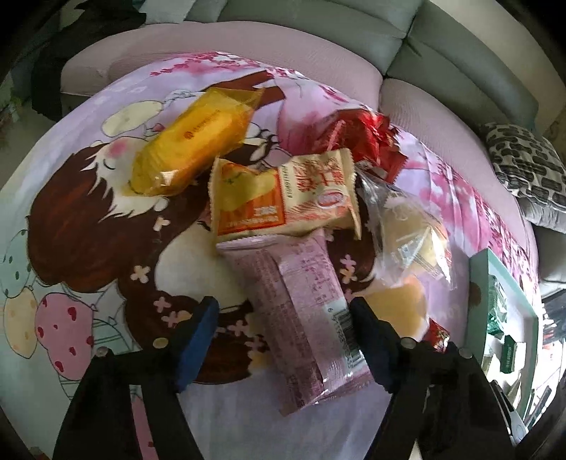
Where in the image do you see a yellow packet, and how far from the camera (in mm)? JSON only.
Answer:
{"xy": [191, 149], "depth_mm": 113}

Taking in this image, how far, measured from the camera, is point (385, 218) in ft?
0.43

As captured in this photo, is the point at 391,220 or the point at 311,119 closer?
the point at 391,220

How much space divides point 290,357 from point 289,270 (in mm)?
45

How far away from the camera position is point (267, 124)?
183mm

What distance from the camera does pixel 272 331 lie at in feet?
0.35

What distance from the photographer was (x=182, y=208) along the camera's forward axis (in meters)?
0.14

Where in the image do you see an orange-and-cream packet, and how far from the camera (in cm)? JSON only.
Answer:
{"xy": [283, 195], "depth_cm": 11.9}

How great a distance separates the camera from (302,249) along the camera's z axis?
11.4 centimetres

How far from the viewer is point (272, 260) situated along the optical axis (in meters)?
0.11

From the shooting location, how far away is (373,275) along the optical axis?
15.0cm

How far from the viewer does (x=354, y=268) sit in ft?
0.49

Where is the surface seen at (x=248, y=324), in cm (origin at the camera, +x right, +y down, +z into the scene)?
(-1.9, 4.7, 11.9)

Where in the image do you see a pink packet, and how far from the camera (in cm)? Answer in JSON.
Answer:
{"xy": [301, 318], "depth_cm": 10.1}

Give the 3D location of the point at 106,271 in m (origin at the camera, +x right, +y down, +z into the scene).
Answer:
(-0.115, 0.018, 0.107)

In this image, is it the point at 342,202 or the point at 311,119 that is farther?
the point at 311,119

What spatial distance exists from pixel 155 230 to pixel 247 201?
0.07 meters

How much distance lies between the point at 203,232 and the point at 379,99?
1.796 feet
